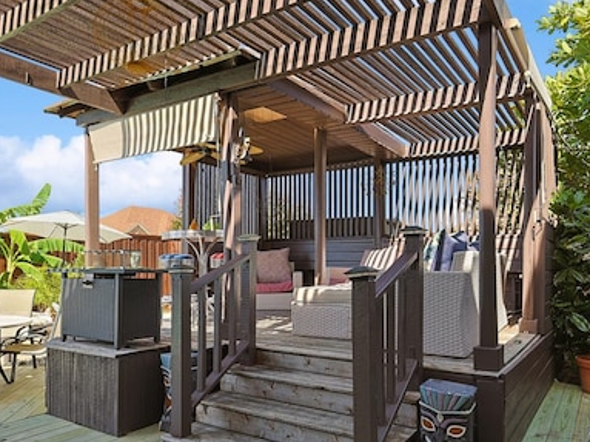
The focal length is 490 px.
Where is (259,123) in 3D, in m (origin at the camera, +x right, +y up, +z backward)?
(-0.45, 1.19, -6.12)

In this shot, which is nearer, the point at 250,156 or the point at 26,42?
the point at 26,42

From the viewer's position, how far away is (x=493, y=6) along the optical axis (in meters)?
3.25

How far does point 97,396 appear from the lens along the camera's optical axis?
11.9 ft

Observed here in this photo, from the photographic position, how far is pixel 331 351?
362cm

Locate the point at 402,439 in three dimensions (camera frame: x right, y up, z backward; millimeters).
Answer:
(617, -1260, -2802)

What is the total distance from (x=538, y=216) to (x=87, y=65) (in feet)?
14.6

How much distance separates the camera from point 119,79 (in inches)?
196

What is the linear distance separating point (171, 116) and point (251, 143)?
1.98 m

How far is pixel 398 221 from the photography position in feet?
24.4

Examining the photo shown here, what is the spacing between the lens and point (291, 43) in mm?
4106

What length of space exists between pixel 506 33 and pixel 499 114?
2516 millimetres

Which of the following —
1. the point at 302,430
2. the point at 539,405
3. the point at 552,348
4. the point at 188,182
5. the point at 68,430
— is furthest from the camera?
the point at 188,182

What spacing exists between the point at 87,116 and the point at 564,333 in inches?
236

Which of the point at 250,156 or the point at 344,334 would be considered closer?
the point at 344,334

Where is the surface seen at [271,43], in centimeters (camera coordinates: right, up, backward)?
(-20, 146, -412)

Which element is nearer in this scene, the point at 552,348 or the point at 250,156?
the point at 552,348

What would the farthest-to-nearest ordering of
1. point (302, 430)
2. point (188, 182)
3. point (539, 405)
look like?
point (188, 182)
point (539, 405)
point (302, 430)

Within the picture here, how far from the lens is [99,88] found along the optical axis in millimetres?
5192

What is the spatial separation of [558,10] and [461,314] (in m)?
6.74

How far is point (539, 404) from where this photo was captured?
4488mm

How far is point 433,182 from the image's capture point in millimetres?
7388

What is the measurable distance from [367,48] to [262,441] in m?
2.85
